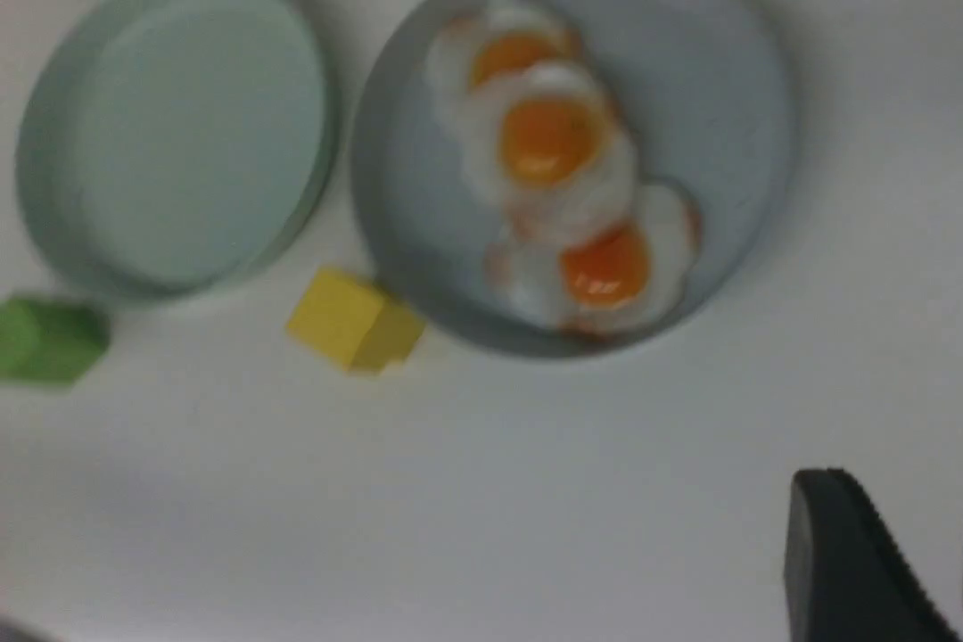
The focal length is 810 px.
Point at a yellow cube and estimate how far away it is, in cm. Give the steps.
Position in the image: (353, 318)
Edges: (306, 292), (407, 358)
Apparent size = sqrt((407 - 306)^2 + (358 - 292)^2) = 121 px
Actual size ≈ 4.9 cm
Distance from the camera = focal length * actual size / apparent size = 810 * 4.9 / 121 = 32.8 cm
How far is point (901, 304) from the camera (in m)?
0.292
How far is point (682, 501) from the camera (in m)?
0.306
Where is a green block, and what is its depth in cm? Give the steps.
Position in the image: (49, 339)
Edges: (55, 299), (55, 385)
Apparent size = 385 - 299 = 86 px
Actual size ≈ 4.2 cm
Distance from the camera = focal length * actual size / apparent size = 810 * 4.2 / 86 = 39.6 cm
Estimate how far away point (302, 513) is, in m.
0.360
